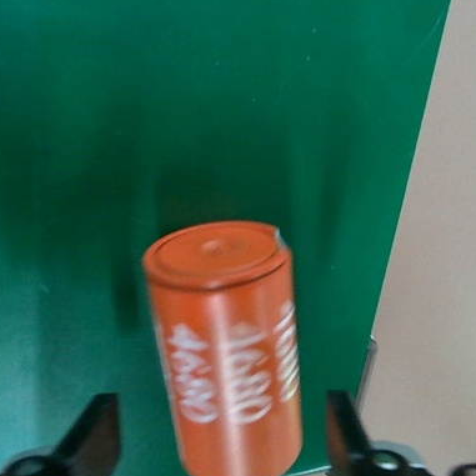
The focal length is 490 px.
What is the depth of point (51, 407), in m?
0.17
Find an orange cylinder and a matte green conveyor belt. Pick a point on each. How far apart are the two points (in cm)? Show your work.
Orange cylinder: pixel (219, 277), depth ~ 13.4 cm
Matte green conveyor belt: pixel (171, 78), depth ~ 14.7 cm
Difference in the image plane ~ 6.2 cm
Depth difference = 14.7 - 13.4 = 1.3 cm
Straight-line distance = sqrt(difference in the image plane**2 + depth difference**2) = sqrt(6.2**2 + 1.3**2) = 6.3 cm
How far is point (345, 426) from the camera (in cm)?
13.1
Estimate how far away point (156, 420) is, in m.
0.19
